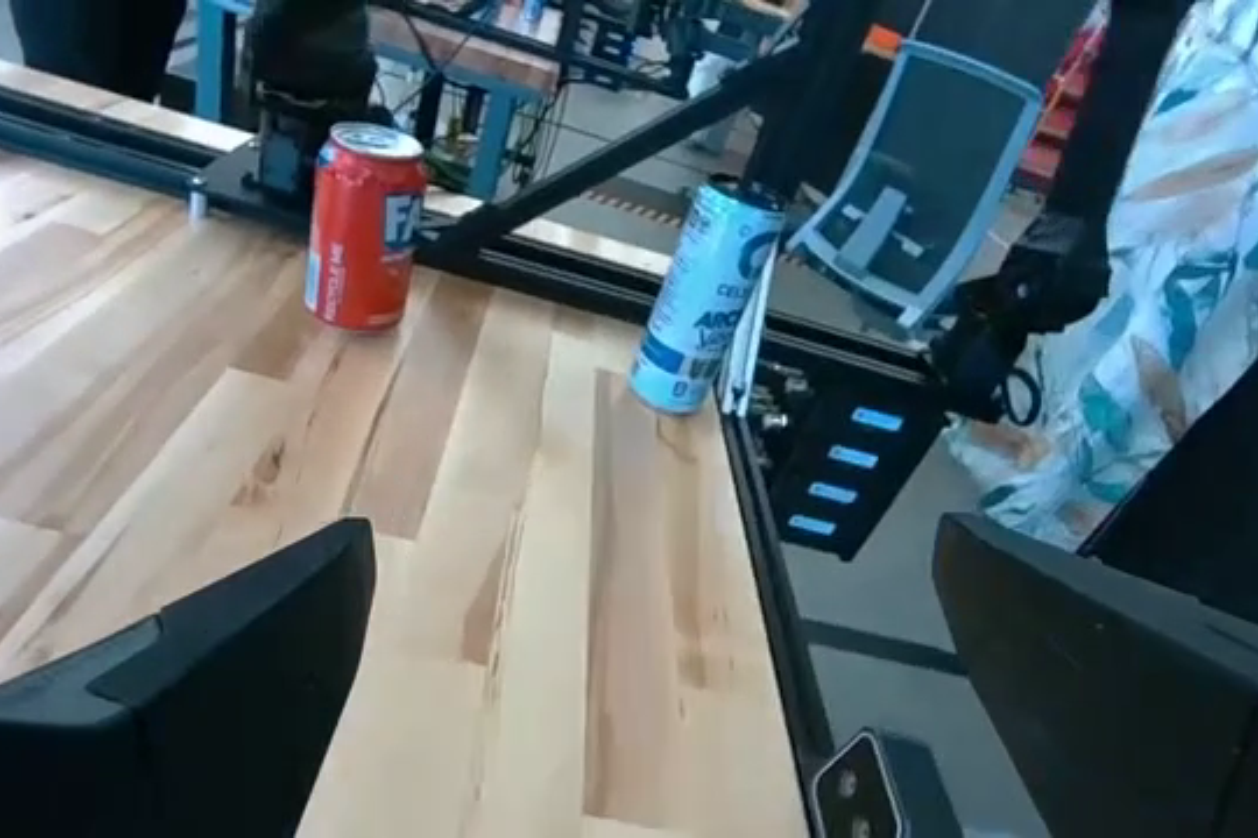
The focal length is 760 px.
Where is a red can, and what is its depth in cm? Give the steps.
Pixel: (371, 171)
Endpoints: (357, 329), (375, 125)
Size in the image = √((375 - 357)² + (329 - 125)²) = 205 px
Real size ≈ 12.8 cm
Distance = focal length · real size / size in the image = 760 · 12.8 / 205 = 47.5 cm
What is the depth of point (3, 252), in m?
0.47
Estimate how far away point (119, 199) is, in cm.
56.5
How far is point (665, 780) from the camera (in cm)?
30.4
